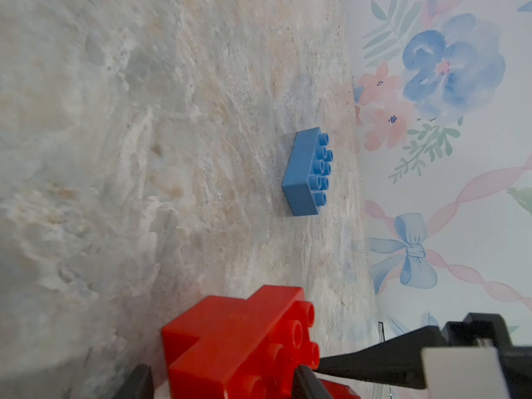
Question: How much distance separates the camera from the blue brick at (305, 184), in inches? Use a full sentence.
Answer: The estimated depth of the blue brick at (305, 184) from the camera is 8.0 in.

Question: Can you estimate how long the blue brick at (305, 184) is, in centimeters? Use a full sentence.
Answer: The span of the blue brick at (305, 184) along its longest direction is 6.9 cm.

